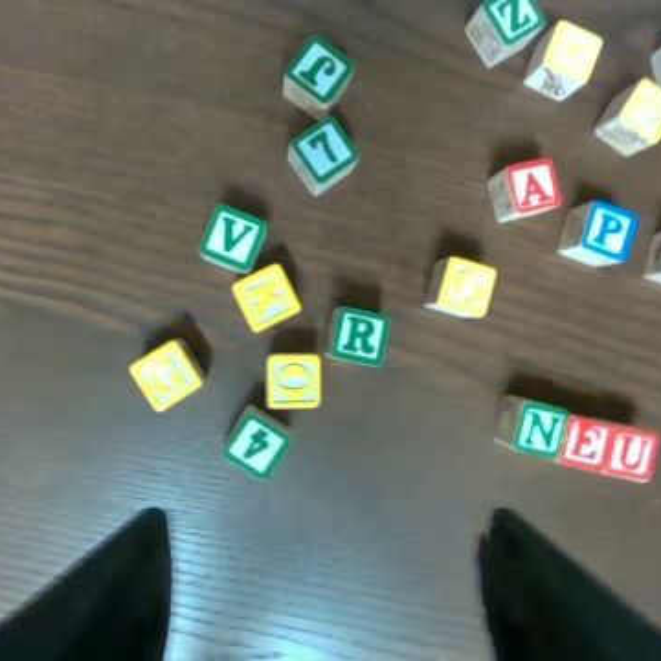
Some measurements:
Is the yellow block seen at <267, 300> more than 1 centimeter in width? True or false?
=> true
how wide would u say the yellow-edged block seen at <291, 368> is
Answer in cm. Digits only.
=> 3.0
